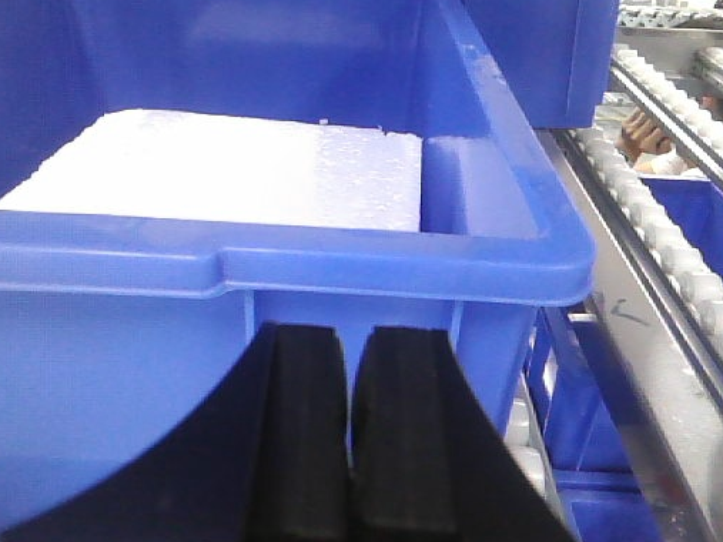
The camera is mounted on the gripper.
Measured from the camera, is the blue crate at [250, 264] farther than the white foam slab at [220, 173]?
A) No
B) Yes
A)
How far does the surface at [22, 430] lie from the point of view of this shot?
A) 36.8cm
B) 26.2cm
B)
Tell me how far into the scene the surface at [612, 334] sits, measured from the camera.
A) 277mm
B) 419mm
B)
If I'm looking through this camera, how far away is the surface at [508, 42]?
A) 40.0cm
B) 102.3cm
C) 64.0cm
C)
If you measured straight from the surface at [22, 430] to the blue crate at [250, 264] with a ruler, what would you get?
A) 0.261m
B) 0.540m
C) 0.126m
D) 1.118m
C)
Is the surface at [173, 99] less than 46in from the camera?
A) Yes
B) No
A)
